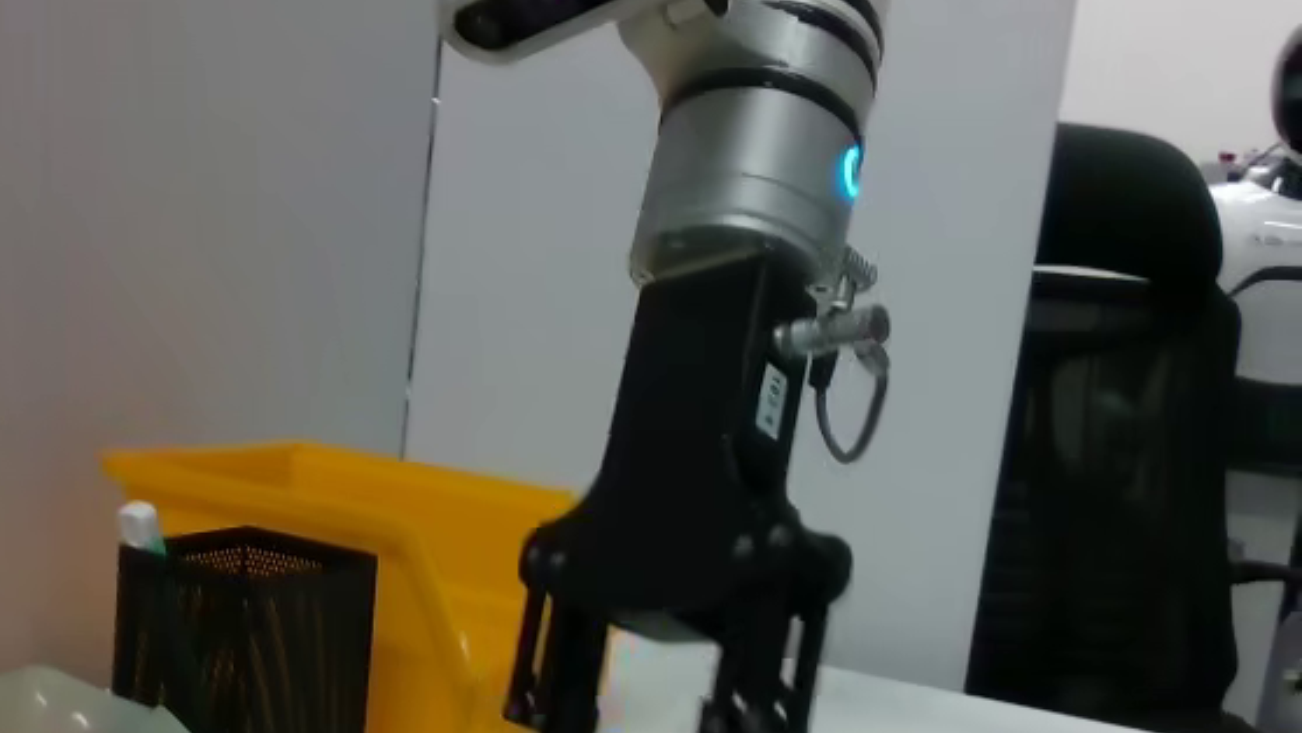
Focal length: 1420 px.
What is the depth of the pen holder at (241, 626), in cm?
54.3
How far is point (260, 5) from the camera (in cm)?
78.8
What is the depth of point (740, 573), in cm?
35.2
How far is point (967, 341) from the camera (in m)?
0.889
